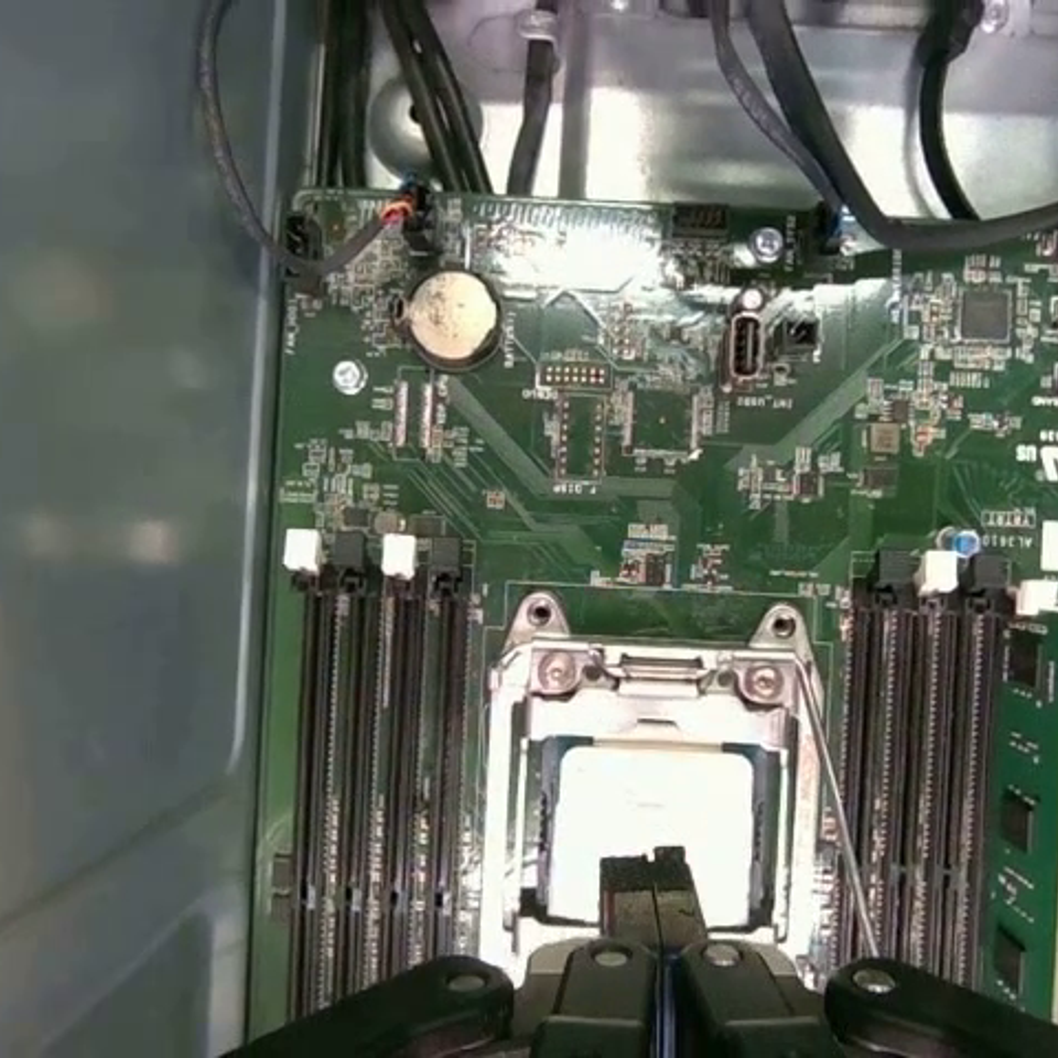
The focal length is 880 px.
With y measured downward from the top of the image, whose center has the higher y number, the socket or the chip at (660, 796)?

The chip.

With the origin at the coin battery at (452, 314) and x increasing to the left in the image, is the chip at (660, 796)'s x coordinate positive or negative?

Negative.

